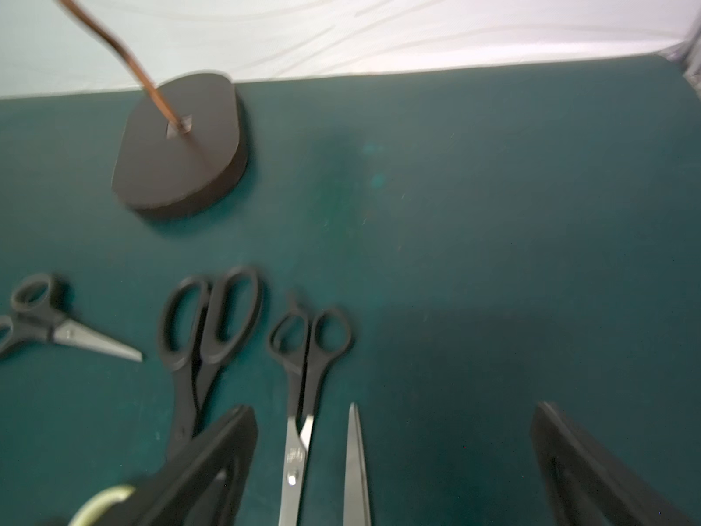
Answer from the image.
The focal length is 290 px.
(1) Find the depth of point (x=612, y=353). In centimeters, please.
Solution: Around 16.1 centimeters.
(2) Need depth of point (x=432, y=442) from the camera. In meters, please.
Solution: Roughly 0.156 meters from the viewpoint.
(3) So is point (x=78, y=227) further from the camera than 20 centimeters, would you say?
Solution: Yes
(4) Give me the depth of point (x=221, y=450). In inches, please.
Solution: Its depth is about 3.4 inches.
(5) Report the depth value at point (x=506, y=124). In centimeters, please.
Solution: 28.6 centimeters, roughly.
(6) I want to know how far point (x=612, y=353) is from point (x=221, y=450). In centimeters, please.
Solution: roughly 20.5 centimeters
